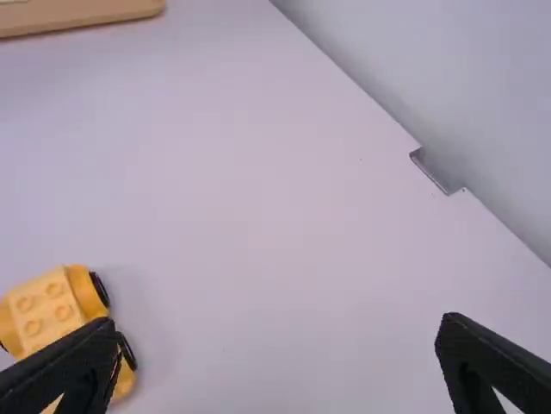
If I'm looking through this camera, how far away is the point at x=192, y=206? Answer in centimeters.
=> 30.1 centimeters
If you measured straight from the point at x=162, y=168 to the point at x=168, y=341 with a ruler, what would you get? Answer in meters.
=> 0.156 meters
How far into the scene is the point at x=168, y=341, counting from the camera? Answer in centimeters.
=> 24.0 centimeters
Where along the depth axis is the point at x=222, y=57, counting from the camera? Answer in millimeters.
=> 421 millimeters
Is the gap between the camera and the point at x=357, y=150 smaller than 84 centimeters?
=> yes
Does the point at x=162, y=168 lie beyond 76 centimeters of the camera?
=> no
